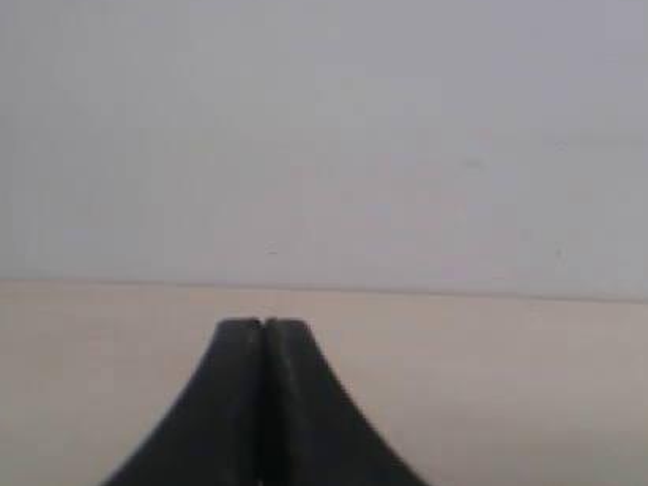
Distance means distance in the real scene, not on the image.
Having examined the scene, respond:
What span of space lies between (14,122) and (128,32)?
5.14 inches

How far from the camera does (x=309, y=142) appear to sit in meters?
0.65

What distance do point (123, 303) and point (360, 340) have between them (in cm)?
20.7

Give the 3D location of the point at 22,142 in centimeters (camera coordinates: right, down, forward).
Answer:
(-25.9, -8.5, 64.7)

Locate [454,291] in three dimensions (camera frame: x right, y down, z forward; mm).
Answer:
(116, 42, 711)

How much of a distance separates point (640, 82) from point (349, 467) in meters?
0.61

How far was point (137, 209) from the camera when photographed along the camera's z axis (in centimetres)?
67.5

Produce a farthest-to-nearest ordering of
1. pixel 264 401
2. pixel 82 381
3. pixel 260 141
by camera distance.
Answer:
pixel 260 141
pixel 82 381
pixel 264 401

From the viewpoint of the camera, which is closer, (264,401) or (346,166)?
(264,401)

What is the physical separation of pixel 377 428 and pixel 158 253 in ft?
0.89

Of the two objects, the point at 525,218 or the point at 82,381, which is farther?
the point at 525,218

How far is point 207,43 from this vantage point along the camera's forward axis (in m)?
0.61

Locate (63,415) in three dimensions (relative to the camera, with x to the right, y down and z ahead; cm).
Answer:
(-17.4, 11.5, 52.2)

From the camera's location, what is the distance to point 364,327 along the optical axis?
25.66 inches

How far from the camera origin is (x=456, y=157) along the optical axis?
2.138 feet

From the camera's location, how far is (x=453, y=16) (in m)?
0.60

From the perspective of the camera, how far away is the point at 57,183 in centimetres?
66.5

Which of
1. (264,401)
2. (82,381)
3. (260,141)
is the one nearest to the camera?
(264,401)

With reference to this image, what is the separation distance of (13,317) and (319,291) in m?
0.26

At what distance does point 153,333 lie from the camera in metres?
0.63

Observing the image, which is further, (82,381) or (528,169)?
(528,169)

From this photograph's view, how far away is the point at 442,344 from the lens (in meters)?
0.63

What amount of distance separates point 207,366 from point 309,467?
0.03 m
